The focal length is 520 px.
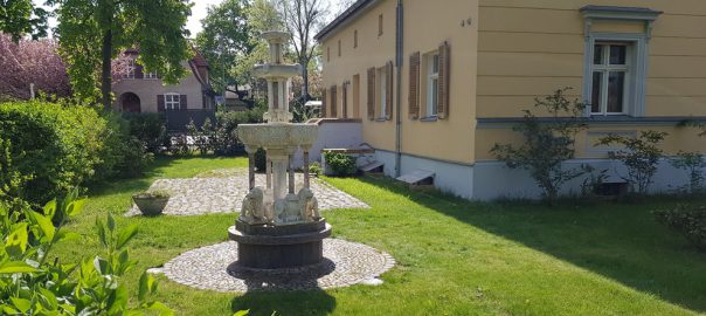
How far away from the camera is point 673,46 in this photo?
34.7 ft

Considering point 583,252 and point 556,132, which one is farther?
point 556,132

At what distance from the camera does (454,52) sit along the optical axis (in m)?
10.8

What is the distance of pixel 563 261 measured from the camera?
19.8 ft

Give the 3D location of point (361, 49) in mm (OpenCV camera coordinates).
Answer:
(304, -3755, 18078)

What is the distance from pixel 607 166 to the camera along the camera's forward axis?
10430mm

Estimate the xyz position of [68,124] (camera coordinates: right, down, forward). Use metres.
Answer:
(-5.40, -0.63, 9.88)

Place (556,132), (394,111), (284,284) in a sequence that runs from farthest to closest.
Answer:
1. (394,111)
2. (556,132)
3. (284,284)

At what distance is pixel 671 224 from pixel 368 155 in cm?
1048

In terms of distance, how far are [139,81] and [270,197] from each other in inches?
1560

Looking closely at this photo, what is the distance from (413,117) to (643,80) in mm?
5115

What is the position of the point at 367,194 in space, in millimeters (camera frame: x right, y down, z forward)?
(316, 795, 11242)

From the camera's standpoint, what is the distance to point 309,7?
40000 mm

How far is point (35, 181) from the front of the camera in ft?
25.7

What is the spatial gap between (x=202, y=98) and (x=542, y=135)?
38.3 m

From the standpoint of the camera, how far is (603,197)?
10.1m

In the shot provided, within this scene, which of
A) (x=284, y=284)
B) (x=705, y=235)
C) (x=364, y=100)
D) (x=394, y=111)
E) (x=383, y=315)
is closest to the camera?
(x=383, y=315)

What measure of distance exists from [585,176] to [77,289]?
1042 cm

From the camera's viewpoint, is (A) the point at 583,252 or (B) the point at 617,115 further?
(B) the point at 617,115

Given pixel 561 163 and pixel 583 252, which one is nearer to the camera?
pixel 583 252

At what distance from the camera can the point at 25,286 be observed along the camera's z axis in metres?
1.47

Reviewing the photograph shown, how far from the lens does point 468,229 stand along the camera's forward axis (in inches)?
305

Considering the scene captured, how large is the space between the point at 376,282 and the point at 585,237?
3627mm
